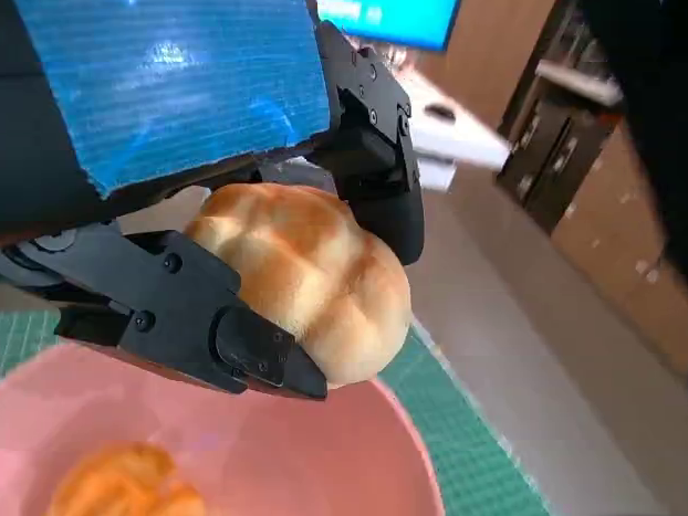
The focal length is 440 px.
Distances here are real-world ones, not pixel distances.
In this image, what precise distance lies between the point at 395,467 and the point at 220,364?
0.15 meters

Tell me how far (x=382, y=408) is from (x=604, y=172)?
2.45m

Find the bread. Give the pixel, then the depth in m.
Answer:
(310, 273), 0.106 m

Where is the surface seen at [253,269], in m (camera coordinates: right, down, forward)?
(-0.022, 0.003, 0.105)

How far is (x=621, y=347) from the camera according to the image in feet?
5.98

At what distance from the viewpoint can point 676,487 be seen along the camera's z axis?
50.21 inches

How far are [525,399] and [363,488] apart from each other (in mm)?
1389

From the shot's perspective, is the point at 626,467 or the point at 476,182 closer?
the point at 626,467

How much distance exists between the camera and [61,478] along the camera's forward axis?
18.7 cm

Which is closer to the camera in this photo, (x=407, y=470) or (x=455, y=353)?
(x=407, y=470)

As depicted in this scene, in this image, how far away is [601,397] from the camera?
1519mm

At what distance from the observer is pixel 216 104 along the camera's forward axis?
0.206 ft

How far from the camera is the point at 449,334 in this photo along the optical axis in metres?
1.61

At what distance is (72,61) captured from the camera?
0.165 ft

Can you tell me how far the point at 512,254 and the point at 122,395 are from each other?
7.587 ft

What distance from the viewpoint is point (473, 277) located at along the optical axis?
1.99 m

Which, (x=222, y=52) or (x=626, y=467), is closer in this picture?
(x=222, y=52)

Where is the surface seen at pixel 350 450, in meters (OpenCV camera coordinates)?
(0.003, 0.100, 0.225)
